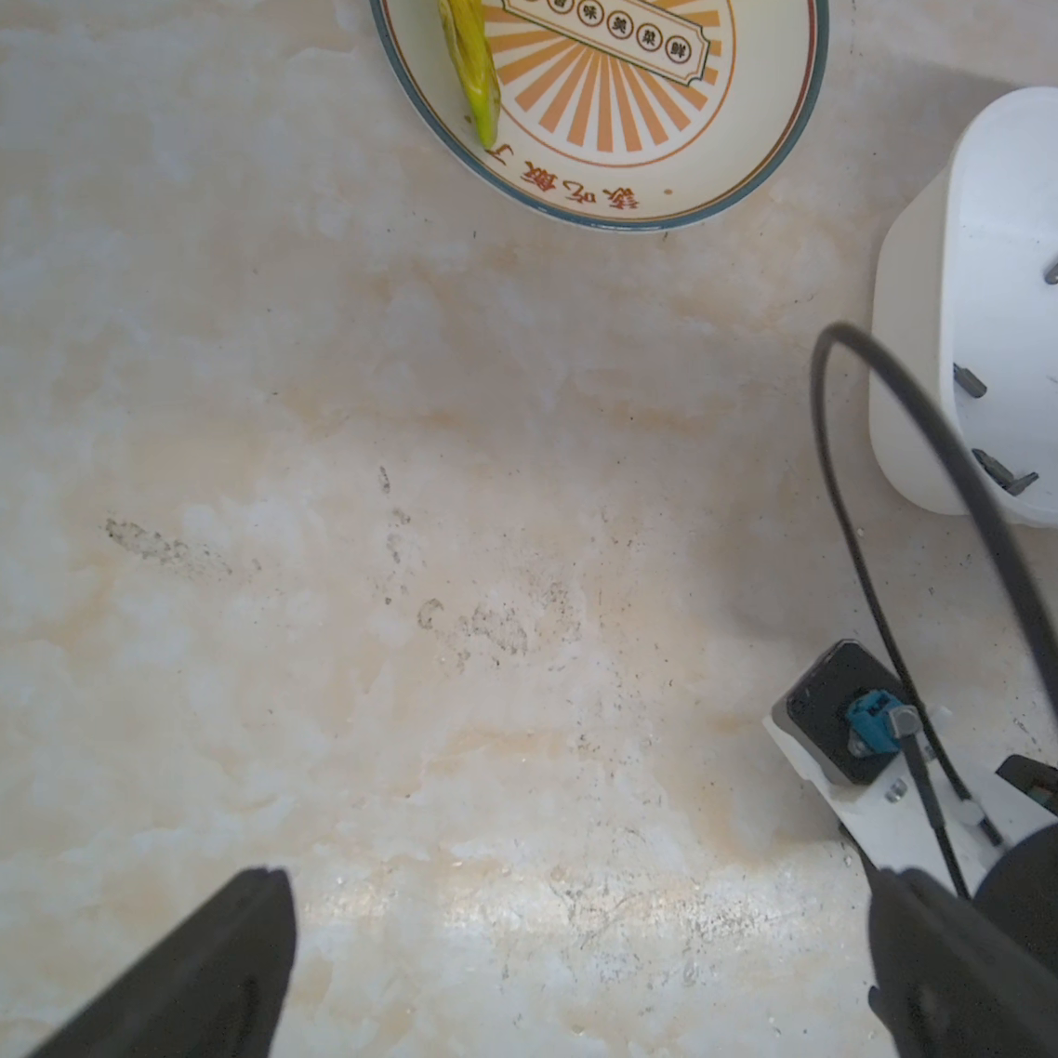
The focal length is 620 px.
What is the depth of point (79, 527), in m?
0.24
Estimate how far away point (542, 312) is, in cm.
27.3
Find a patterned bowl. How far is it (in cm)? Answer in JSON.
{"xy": [655, 48], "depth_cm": 28.3}
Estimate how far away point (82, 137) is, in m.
0.25
